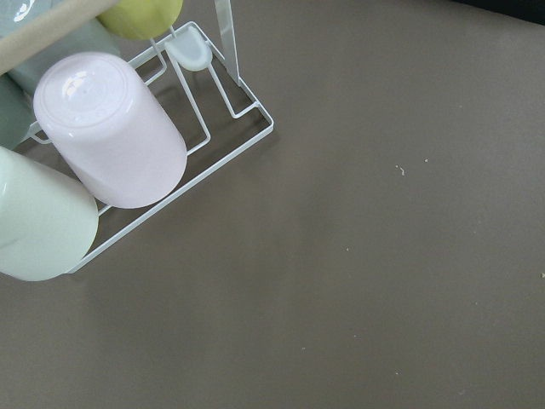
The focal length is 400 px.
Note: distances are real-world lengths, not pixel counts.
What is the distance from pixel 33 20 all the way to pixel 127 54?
18.4cm

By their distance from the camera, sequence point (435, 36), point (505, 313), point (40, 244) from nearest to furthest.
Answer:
point (40, 244), point (505, 313), point (435, 36)

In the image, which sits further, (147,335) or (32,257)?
(147,335)

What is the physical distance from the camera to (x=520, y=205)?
0.377 metres

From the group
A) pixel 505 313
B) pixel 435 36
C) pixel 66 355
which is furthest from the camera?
pixel 435 36

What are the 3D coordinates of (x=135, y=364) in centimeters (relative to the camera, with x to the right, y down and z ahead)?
(-11.6, 13.3, 33.4)

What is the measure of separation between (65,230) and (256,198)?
164 mm

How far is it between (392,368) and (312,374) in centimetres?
7.1

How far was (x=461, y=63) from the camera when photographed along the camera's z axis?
15.54 inches

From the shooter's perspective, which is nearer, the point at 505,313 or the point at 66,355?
the point at 66,355

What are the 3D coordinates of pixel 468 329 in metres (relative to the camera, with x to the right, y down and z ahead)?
(0.176, 0.111, 0.357)

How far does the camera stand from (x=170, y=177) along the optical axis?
0.894 feet

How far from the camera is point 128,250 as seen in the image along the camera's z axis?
347mm

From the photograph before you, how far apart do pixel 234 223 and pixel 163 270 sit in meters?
0.074

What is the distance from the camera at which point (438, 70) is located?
392mm

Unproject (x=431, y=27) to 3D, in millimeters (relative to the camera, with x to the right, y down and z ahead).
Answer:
(160, -180, 399)

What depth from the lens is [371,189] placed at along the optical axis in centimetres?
37.0

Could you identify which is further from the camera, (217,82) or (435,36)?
(435,36)

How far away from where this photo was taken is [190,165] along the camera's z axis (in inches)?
14.23

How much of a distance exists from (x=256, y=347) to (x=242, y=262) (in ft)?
0.241

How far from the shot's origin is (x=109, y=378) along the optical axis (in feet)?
1.084

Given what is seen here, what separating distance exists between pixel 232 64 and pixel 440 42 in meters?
0.212

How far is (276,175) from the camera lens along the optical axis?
36.6 centimetres
